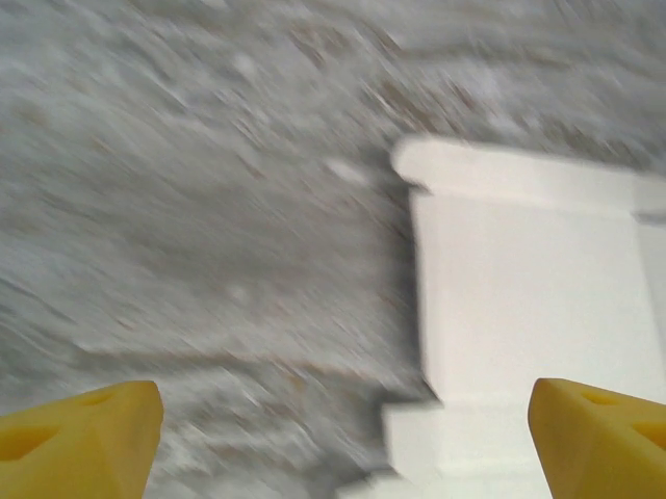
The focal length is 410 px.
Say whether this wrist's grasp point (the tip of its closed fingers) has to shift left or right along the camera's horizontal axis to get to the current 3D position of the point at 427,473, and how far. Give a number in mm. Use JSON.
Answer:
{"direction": "right", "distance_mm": 50}

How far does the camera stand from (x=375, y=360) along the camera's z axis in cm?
25.0

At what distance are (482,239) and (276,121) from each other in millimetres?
172

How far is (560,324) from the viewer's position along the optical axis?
0.963 feet

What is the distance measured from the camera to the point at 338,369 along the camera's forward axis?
24.2 cm

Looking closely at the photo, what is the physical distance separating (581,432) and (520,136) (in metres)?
0.323

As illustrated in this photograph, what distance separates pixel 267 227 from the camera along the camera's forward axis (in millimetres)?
261

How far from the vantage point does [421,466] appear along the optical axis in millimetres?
236

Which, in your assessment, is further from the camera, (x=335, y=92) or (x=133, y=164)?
(x=335, y=92)

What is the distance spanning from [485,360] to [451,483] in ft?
0.257

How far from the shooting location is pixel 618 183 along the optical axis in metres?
0.358

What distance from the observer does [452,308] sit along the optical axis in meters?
0.276

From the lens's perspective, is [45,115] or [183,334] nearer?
[183,334]

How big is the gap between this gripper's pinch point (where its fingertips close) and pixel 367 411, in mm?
158

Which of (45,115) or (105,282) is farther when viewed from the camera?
(45,115)

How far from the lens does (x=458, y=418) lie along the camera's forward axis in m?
0.251

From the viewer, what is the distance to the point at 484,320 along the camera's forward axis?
0.914ft

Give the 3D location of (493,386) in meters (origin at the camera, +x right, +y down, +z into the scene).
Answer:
(0.101, 0.089, 0.264)

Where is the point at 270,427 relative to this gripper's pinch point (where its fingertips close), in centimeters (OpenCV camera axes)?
(-3.8, 6.2, 12.9)

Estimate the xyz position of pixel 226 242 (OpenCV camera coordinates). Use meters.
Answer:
(-0.069, -0.005, 0.251)

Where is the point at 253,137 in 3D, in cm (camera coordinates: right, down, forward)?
(-5.8, -7.7, 28.0)

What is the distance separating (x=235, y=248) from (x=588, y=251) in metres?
0.273

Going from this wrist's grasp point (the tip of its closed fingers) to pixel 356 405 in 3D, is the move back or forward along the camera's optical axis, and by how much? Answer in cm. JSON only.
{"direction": "forward", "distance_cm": 14.5}

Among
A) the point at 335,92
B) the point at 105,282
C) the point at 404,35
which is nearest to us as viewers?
the point at 105,282

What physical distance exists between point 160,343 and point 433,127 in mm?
251

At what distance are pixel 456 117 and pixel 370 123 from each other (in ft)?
0.254

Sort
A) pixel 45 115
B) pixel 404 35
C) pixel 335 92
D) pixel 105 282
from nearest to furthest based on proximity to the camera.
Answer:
pixel 105 282
pixel 45 115
pixel 335 92
pixel 404 35
